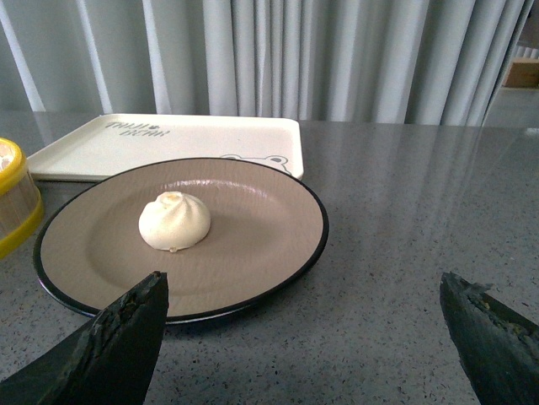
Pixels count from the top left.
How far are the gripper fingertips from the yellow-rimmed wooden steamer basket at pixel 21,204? 33.3 cm
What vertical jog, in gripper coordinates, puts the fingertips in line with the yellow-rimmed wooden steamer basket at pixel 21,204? down 8.9 cm
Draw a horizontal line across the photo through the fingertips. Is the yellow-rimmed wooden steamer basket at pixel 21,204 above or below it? above
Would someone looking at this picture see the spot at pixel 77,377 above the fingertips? no
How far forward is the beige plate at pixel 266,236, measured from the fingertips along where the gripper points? 16.4 cm
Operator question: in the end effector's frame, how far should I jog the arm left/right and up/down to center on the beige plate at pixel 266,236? left 1.1 cm; down 9.9 cm
